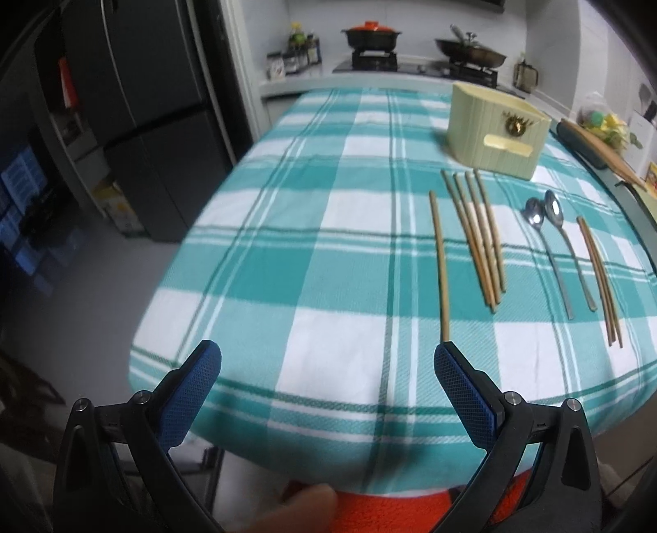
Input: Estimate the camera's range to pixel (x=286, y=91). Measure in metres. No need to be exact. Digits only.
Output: 0.69
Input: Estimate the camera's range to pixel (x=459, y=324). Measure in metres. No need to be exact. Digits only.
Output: 0.19
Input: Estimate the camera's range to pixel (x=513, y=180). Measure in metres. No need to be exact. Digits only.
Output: 0.31
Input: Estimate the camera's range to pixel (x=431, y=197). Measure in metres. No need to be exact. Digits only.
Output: 0.29
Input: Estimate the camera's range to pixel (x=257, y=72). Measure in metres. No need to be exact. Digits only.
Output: 0.65
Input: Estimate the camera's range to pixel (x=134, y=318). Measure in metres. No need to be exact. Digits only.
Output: 1.11
